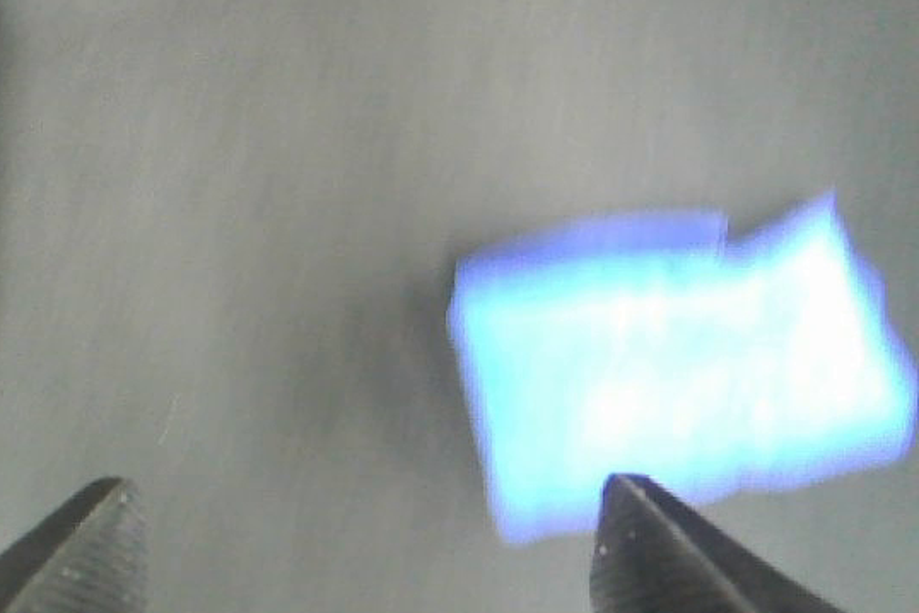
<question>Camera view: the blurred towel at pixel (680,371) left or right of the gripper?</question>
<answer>Hmm, right.</answer>
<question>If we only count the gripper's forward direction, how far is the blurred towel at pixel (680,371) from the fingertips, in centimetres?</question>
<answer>About 24.6 centimetres along the axis.</answer>
